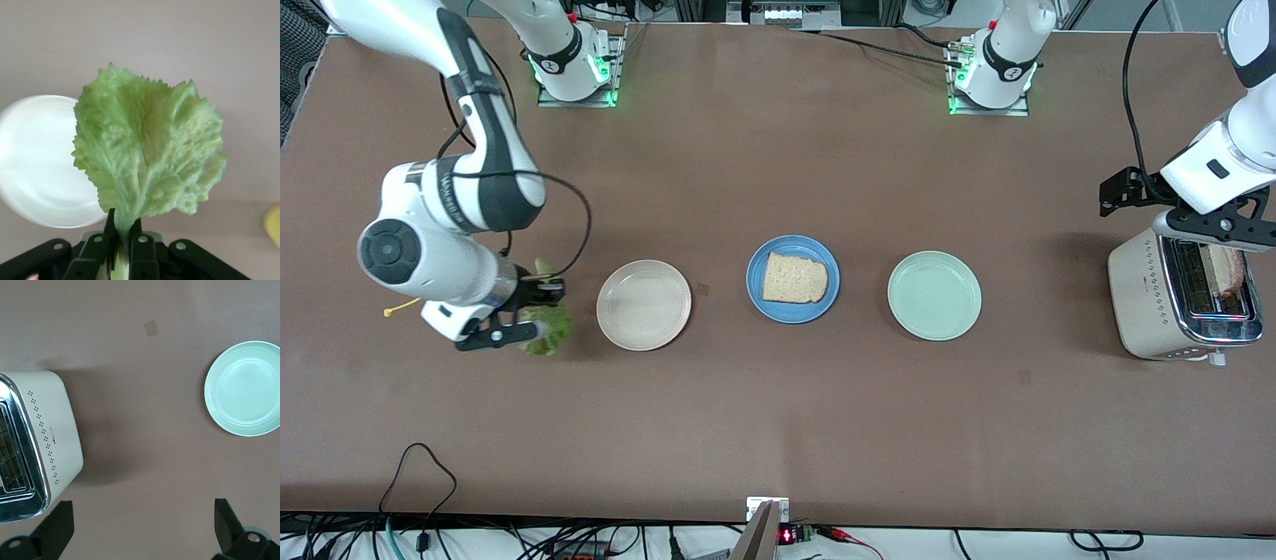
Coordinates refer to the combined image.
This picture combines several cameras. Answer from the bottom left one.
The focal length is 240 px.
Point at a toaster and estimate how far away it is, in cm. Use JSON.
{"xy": [19, 450], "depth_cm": 36.8}
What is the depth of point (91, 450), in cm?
55.7
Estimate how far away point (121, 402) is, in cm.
53.4
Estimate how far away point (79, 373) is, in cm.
52.4
